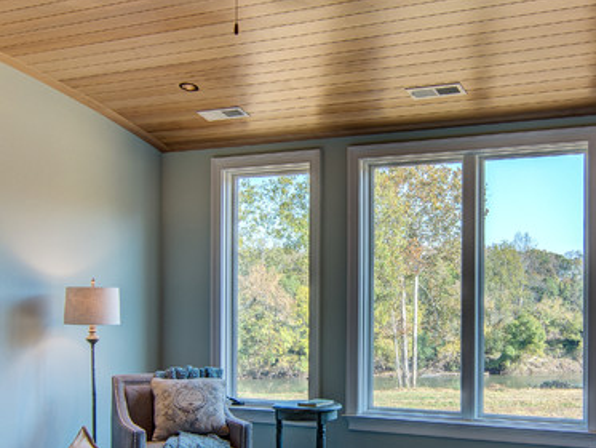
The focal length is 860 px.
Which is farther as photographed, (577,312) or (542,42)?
(577,312)

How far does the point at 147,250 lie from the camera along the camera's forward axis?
642cm

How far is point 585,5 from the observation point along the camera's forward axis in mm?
3711

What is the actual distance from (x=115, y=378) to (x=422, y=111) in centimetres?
248

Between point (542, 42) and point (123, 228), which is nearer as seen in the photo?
point (542, 42)

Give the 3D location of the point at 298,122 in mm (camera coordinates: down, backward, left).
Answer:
(-650, -5663, -11)

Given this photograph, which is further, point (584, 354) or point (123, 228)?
point (123, 228)

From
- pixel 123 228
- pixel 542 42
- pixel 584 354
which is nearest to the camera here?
pixel 542 42

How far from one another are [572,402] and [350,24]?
257cm

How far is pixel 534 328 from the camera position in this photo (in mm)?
5100

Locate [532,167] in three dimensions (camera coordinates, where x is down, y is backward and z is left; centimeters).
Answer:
(-35, -522, -145)

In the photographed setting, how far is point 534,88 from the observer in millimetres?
4722

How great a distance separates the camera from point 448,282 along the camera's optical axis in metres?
5.44

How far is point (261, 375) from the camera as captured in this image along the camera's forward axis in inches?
241

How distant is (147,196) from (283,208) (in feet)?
3.45

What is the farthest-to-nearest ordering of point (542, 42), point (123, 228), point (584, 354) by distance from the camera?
1. point (123, 228)
2. point (584, 354)
3. point (542, 42)

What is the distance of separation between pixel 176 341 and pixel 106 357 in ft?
2.06

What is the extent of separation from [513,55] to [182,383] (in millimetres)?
2739

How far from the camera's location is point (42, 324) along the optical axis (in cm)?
549

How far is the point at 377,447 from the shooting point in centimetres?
553

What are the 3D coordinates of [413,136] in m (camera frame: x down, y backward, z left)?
(-0.56, -5.58, -0.76)

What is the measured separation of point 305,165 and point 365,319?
1.16 m

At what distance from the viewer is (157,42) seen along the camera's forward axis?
15.3 feet
